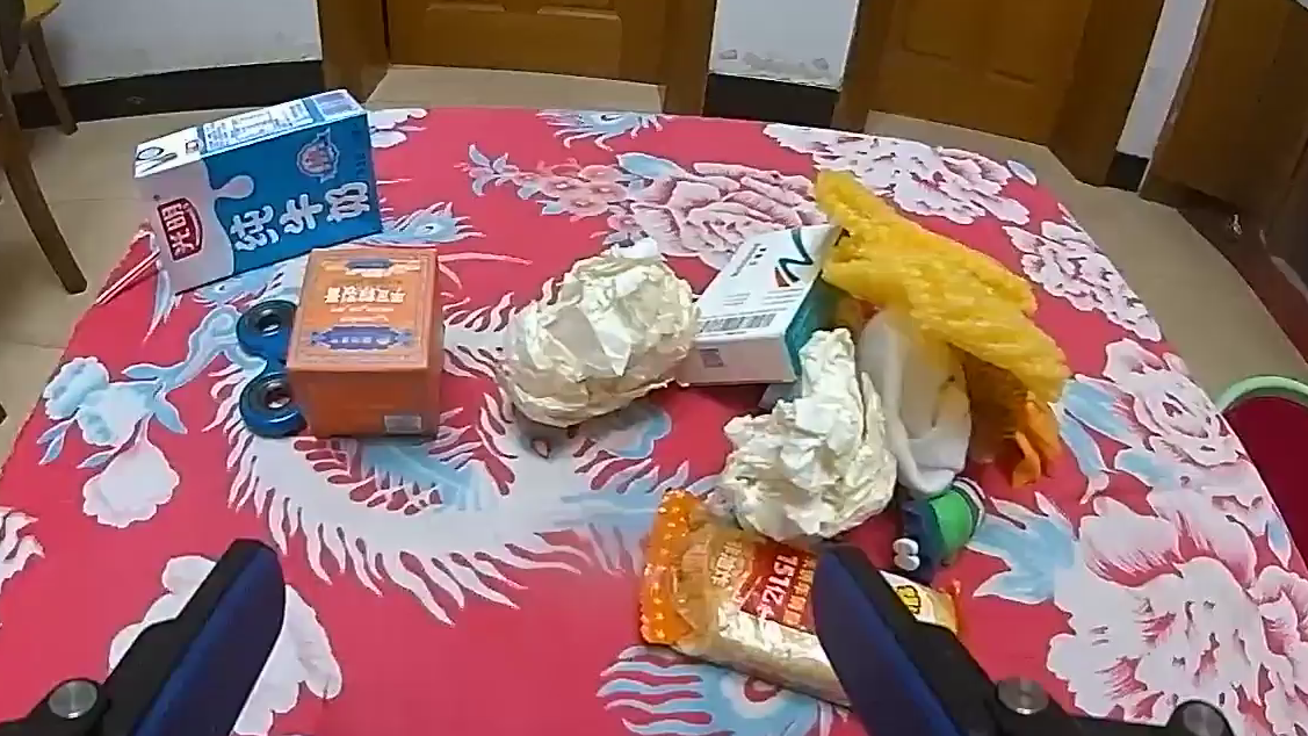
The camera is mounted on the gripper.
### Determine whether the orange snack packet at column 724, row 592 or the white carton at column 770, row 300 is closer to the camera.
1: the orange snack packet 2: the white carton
1

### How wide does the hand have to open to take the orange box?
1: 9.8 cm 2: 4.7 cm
2

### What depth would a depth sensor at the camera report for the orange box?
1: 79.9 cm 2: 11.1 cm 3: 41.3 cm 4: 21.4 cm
4

